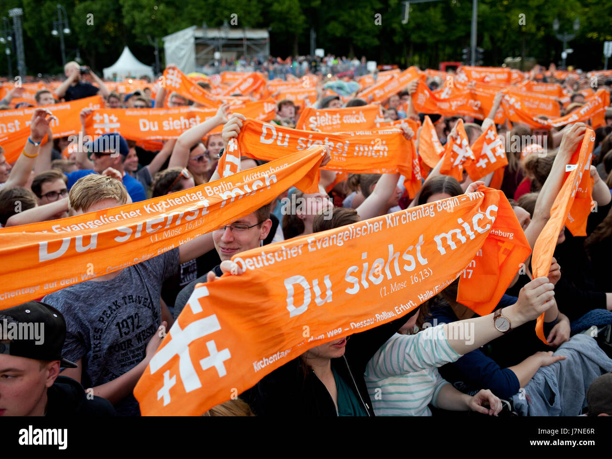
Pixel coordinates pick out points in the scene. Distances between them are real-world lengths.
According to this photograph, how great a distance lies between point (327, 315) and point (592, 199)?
9.66 ft

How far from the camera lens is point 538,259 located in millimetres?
3006

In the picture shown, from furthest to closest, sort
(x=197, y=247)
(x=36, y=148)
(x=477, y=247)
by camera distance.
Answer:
1. (x=36, y=148)
2. (x=197, y=247)
3. (x=477, y=247)

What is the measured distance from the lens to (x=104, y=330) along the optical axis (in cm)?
274

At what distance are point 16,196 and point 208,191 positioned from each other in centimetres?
197

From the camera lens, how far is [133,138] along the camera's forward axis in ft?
24.5

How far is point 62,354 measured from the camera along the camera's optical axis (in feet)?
8.38

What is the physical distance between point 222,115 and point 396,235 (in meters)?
2.63

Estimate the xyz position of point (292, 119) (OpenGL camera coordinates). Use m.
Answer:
(-0.24, 1.98, -10.13)

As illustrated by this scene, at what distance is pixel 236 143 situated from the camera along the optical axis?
3870 millimetres

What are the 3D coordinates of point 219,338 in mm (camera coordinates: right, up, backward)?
(-306, -383, -1973)

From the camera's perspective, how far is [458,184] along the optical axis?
4295 millimetres

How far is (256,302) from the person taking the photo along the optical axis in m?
2.08

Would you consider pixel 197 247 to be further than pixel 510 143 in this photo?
No

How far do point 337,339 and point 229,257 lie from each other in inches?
43.5

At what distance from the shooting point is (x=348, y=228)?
240 centimetres

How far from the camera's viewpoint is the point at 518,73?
17819 mm

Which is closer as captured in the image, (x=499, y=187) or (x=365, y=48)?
(x=499, y=187)

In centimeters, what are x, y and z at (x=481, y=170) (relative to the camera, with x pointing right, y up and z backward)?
(175, 59, -558)

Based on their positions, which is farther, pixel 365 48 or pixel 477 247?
pixel 365 48

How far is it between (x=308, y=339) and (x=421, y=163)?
15.5ft

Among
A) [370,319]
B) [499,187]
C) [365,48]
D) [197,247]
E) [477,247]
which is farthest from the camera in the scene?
[365,48]
